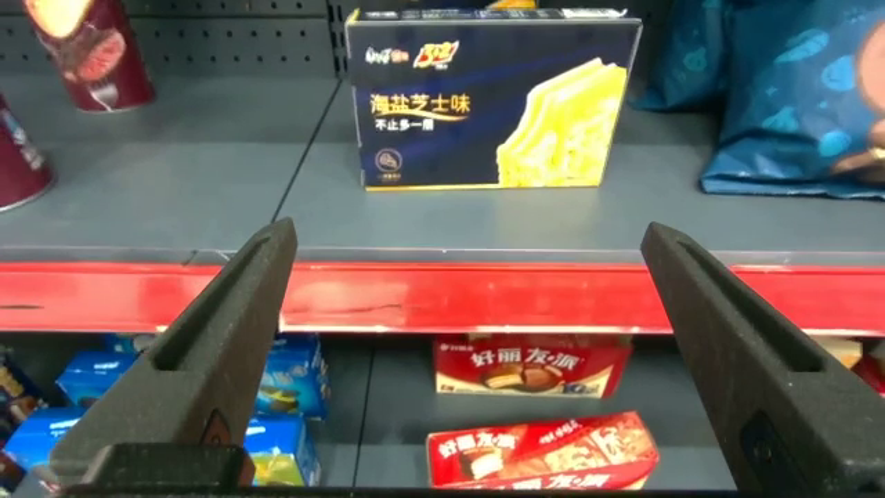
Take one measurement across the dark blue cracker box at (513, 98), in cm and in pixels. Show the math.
Real size ≈ 15.6 cm
Edges: (355, 100), (623, 97)
Size in pixels = √((623 − 355)² + (100 − 97)²) = 268 px
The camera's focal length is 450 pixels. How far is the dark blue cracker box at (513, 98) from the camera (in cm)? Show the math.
Depth = focal length × real size ÷ size in pixels = 450 × 15.6 ÷ 268 = 26.2 cm
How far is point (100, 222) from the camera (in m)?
0.273
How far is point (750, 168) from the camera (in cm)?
28.8
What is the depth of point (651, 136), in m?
0.358
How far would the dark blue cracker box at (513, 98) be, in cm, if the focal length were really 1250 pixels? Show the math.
Depth = focal length × real size ÷ size in pixels = 1250 × 15.6 ÷ 268 = 72.8 cm
